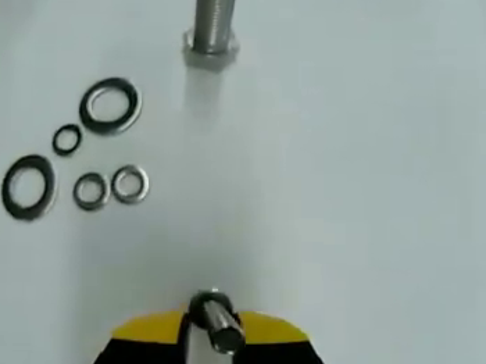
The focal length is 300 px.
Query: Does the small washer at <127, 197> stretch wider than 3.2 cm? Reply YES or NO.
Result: NO
